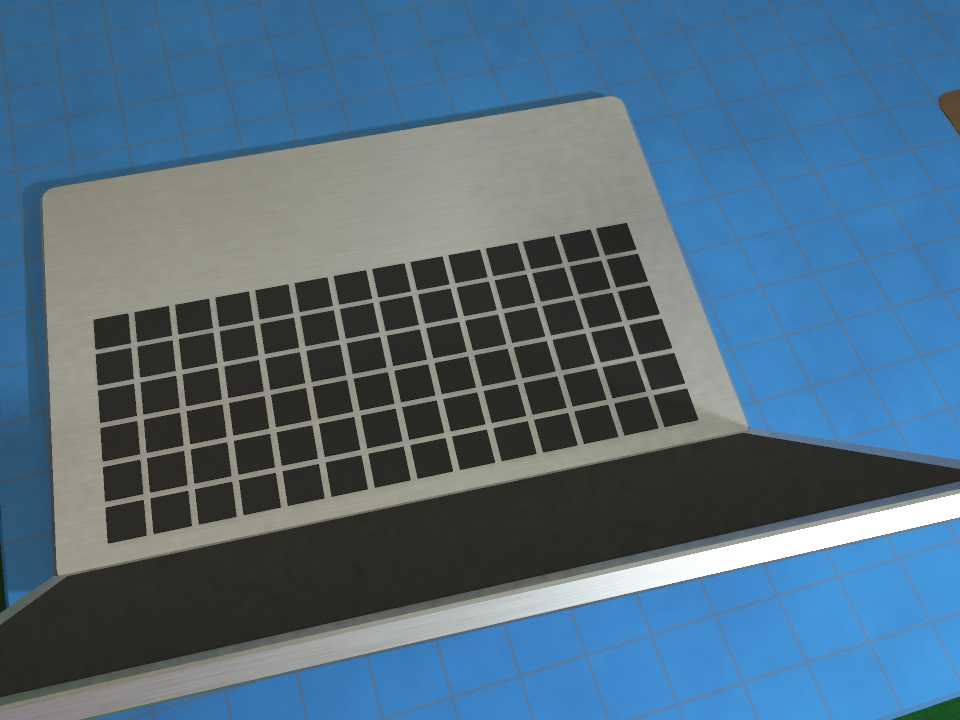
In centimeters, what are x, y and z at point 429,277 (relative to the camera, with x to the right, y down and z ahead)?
(-2.5, -4.0, 48.5)

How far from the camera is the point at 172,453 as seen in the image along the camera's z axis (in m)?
0.44

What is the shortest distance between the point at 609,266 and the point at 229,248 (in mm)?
187

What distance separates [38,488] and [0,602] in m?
0.47

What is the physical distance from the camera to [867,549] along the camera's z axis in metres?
0.44

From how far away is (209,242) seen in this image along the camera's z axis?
1.615ft

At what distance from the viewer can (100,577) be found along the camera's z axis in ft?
1.26

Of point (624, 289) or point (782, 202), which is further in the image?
point (782, 202)

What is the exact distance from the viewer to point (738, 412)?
1.496 feet

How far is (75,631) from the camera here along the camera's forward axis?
295 mm

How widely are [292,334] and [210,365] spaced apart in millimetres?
40

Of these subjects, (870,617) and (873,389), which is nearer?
(870,617)

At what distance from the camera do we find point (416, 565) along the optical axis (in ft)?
0.97

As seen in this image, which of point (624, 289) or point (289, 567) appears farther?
point (624, 289)

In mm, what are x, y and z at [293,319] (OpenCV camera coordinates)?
(-88, -19, 472)

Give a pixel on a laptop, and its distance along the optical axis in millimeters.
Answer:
(393,412), 451 millimeters

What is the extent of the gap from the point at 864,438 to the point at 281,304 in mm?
281

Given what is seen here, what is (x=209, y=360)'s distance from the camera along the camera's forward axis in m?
0.46
